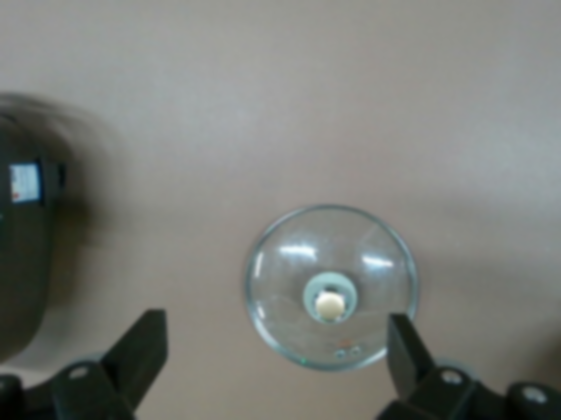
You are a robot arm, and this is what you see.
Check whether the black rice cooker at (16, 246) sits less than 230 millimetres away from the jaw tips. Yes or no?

no

